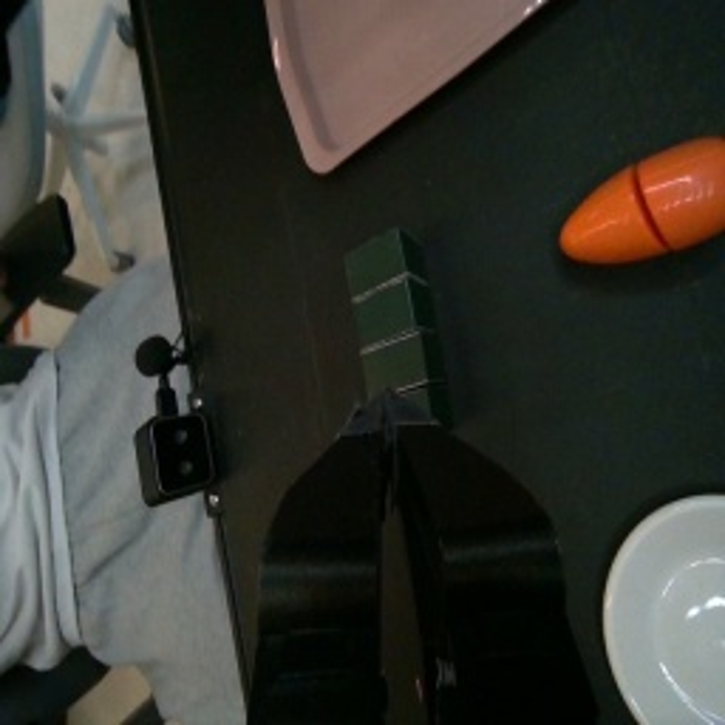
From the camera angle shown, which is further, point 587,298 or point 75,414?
point 75,414

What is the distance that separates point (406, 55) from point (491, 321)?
0.147 m

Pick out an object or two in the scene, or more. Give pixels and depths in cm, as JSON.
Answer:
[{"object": "roll", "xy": [392, 321], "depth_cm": 25.2}]

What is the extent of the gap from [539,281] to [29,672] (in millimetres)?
602

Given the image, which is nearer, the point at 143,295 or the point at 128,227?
the point at 143,295

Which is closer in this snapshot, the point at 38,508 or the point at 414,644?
the point at 414,644

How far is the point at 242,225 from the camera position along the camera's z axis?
1.165 feet

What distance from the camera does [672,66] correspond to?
8.79 inches

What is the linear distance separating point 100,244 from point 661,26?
146.3cm

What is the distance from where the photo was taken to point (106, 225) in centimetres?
133.3

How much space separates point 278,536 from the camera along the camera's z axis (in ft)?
0.247

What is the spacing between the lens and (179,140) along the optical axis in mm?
394

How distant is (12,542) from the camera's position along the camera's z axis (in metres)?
0.454

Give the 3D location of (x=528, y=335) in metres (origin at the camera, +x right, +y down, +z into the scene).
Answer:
(0.092, -0.010, 0.250)

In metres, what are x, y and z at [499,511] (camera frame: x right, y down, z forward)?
(0.024, 0.020, 0.079)

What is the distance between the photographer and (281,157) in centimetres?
34.0

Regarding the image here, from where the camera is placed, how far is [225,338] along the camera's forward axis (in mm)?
357

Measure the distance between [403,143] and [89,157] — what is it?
1.534 meters
